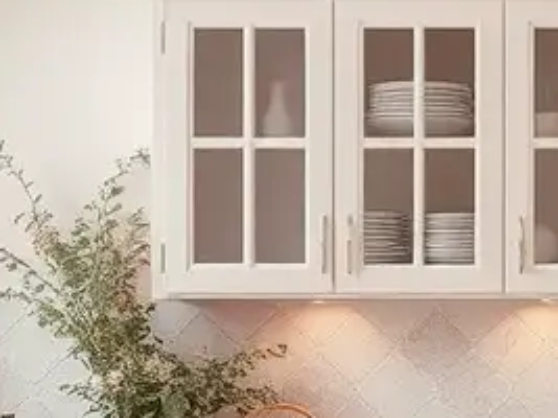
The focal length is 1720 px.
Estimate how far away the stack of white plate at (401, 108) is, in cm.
418.4
